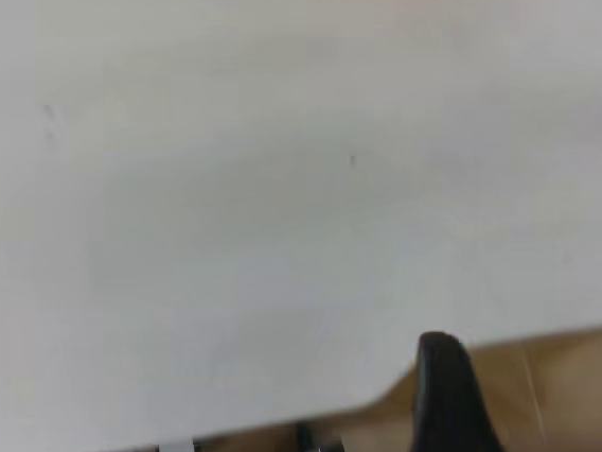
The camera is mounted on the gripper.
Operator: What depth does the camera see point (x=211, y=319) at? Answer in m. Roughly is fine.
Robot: 0.41 m from the camera.
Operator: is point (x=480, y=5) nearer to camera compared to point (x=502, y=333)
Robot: No
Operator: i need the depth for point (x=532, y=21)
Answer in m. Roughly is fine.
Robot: Point (x=532, y=21) sits about 0.48 m away.
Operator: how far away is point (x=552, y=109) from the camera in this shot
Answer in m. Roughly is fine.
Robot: I'd estimate 0.46 m.
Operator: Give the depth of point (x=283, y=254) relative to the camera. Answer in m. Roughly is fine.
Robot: Its depth is about 0.43 m.
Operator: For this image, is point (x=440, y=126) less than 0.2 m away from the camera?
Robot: No
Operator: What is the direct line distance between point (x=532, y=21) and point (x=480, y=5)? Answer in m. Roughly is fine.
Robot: That's roughly 0.04 m.
